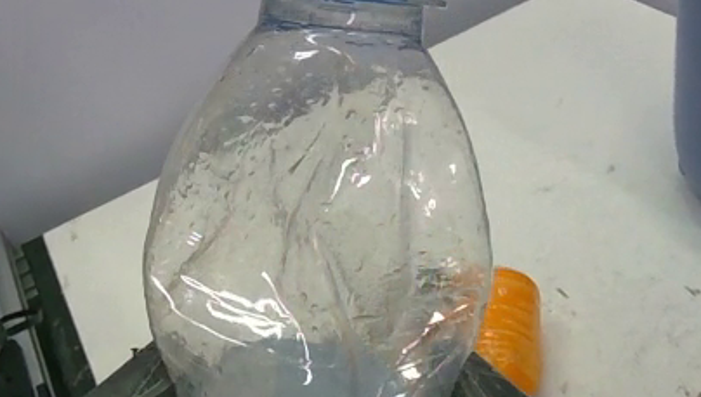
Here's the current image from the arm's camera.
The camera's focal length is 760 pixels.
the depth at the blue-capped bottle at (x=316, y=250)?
10.6 cm
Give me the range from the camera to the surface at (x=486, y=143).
74.0 cm
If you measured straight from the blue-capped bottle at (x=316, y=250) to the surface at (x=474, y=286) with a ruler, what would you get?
2.8 cm
